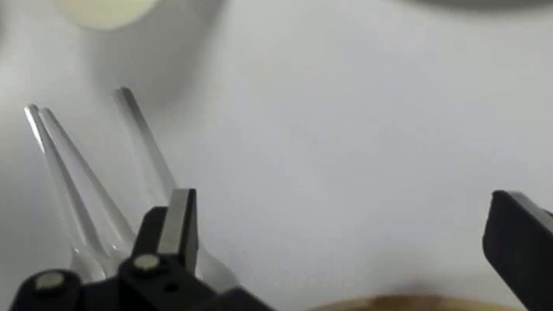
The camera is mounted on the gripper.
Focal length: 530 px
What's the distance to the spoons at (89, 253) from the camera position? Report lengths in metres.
It's roughly 0.373 m from the lens.
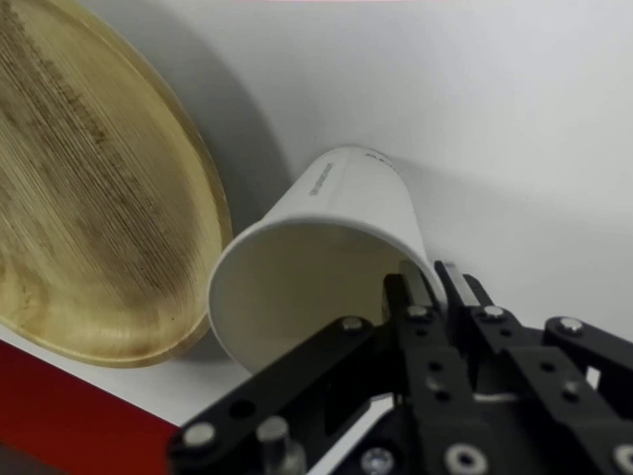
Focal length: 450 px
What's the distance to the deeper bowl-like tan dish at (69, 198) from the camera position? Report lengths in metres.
It's roughly 0.281 m from the lens.
